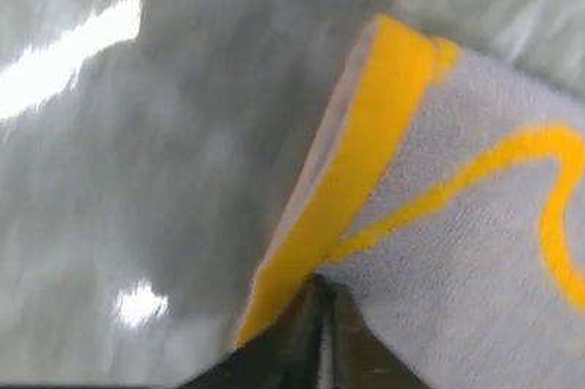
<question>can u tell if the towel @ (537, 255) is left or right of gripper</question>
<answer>right</answer>
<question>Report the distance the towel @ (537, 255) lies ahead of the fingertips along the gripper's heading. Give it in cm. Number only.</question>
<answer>1.6</answer>
